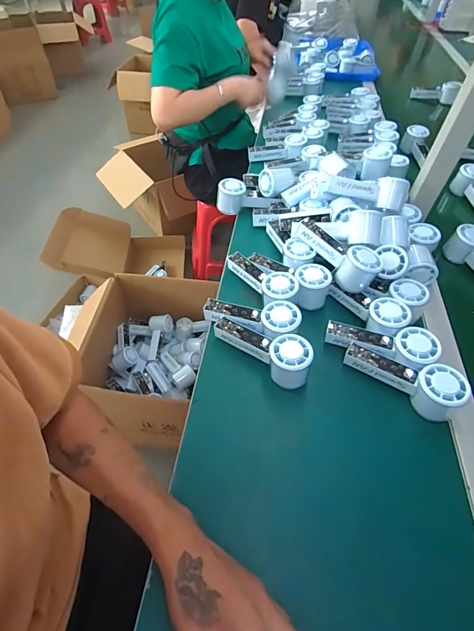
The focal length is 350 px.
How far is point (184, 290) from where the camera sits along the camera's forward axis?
1084mm

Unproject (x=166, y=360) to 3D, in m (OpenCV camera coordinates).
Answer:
(-0.217, 0.123, 1.070)

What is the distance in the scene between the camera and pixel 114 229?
160.0 cm

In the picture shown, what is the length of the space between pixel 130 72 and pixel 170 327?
2024 millimetres

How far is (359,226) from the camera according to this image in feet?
1.912

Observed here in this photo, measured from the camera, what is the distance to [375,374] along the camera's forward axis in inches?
20.10

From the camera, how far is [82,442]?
399 mm

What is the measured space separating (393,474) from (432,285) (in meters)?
0.318

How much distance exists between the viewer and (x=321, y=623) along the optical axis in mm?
468

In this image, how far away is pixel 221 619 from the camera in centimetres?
31.0

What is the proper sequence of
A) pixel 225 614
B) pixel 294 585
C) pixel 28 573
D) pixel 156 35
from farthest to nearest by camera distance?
pixel 156 35 → pixel 294 585 → pixel 28 573 → pixel 225 614

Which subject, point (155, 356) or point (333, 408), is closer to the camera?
point (333, 408)

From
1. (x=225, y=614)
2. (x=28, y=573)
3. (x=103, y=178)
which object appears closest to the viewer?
(x=225, y=614)

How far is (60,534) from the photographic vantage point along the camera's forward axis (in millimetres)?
473

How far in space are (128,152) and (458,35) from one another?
5.991 feet

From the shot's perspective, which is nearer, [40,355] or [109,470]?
[40,355]

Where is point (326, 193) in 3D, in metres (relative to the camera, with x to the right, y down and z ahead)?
(0.174, -0.245, 0.657)

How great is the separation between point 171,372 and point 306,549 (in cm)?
61.5

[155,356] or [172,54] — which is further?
[155,356]

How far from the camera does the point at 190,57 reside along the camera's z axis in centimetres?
82.3

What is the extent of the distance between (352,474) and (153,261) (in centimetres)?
139.6

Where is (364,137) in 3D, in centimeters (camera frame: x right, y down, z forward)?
(34.7, -49.3, 90.7)

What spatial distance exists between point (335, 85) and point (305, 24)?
0.808m
